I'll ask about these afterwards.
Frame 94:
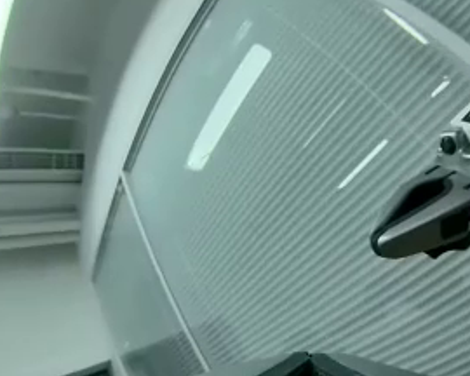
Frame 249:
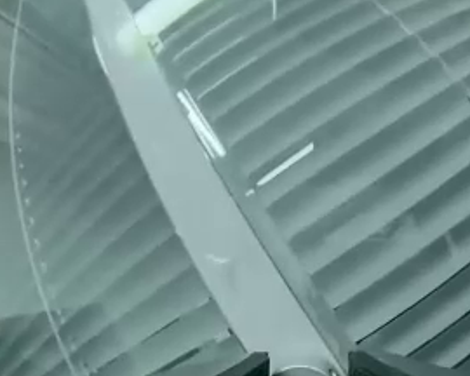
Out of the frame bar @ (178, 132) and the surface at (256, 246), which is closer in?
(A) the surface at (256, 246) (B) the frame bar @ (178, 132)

A

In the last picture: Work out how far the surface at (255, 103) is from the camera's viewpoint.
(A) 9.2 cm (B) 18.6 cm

B

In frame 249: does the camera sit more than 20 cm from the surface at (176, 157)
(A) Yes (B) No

B

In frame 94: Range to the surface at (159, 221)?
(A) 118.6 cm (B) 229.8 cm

A

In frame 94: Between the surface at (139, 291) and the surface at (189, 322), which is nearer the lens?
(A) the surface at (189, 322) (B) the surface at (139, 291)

A

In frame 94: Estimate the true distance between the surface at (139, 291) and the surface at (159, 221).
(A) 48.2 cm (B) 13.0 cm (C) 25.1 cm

A

